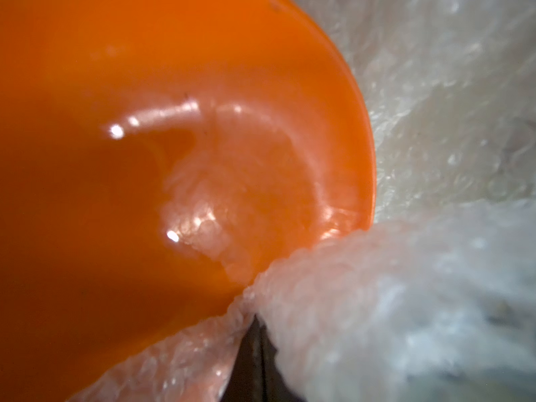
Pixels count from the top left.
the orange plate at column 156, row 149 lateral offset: 3 centimetres left.
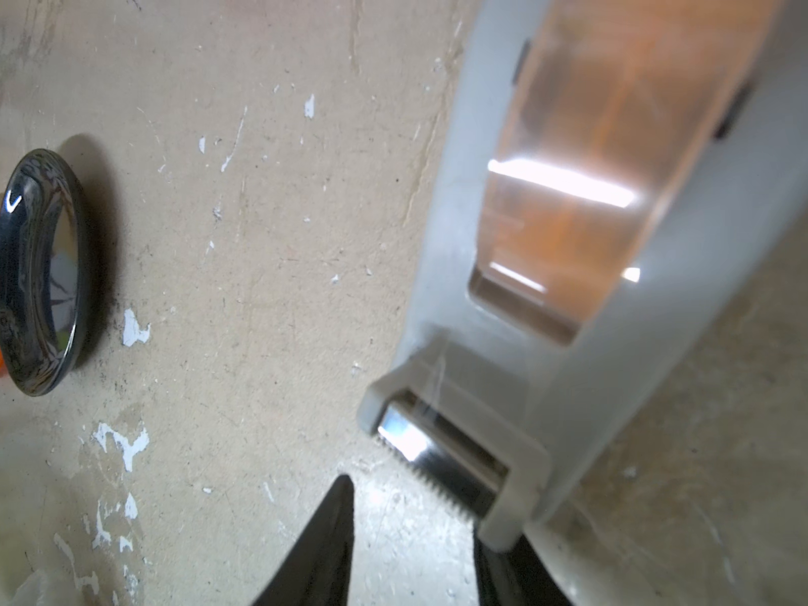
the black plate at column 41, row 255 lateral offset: 26 centimetres left.
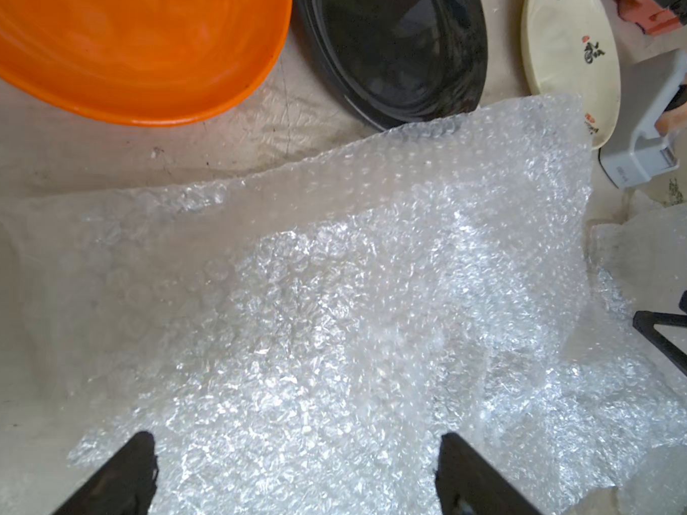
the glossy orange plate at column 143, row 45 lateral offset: 7 centimetres left.
